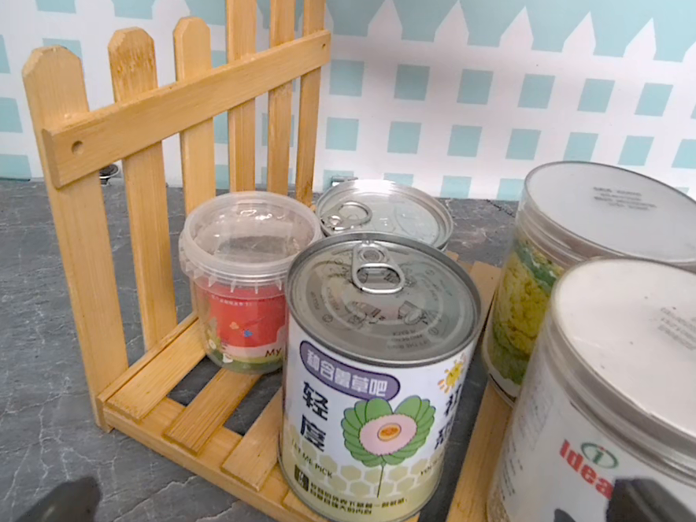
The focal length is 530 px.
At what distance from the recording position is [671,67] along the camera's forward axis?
48.6cm

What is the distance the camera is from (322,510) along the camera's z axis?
22.0 centimetres

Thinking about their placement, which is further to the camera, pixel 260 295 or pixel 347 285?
pixel 260 295

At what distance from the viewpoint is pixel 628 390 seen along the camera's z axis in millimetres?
147

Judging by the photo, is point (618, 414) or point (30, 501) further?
point (30, 501)

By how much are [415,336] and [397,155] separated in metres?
0.345

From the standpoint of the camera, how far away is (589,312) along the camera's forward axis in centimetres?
17.2

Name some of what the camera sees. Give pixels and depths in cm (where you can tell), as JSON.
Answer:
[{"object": "clear cup", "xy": [245, 282]}, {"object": "shelf", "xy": [156, 118], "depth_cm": 22.1}, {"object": "flower-label tin can", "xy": [372, 380], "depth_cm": 17.8}]

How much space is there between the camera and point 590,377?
0.153 meters

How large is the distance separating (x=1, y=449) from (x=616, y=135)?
0.541 m

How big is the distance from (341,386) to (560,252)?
107 mm

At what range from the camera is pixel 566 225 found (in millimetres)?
218

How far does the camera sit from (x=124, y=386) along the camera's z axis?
25.8cm

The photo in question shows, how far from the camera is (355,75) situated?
0.460 m

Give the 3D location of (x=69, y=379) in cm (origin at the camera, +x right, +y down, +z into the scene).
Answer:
(-14.8, 5.8, 28.5)

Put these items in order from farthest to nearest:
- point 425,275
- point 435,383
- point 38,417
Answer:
point 38,417 > point 425,275 > point 435,383

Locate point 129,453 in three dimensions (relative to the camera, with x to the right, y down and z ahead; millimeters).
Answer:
(-103, 84, 256)

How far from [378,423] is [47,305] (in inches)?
9.47
